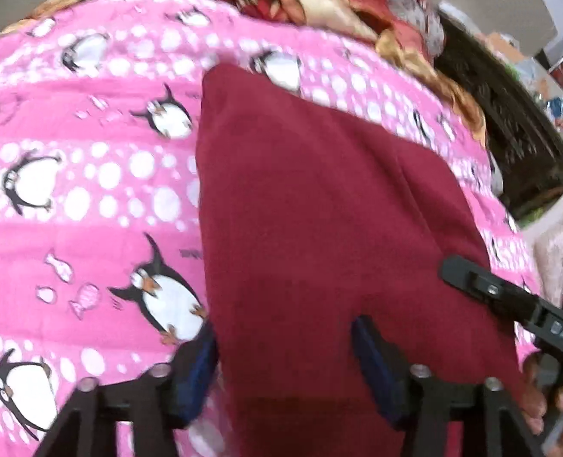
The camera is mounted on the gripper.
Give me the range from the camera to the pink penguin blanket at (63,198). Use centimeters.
12.6 centimeters
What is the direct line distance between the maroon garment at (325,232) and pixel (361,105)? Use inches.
7.5 inches
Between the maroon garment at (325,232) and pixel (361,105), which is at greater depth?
pixel (361,105)
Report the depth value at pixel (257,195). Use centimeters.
11.0 centimeters
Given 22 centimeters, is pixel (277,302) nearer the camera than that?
yes
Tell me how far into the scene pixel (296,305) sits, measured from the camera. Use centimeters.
10.0 centimeters
